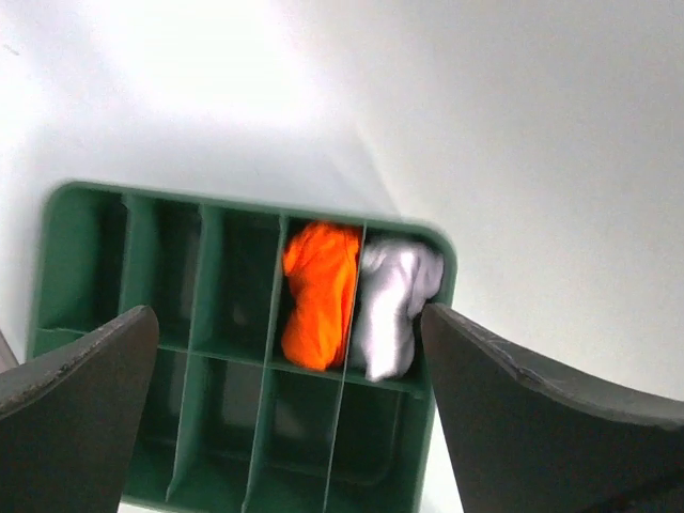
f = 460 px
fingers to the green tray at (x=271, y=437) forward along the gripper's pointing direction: 2 inches
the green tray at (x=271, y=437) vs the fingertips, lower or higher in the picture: lower
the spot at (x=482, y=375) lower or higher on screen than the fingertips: lower
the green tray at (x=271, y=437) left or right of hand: left
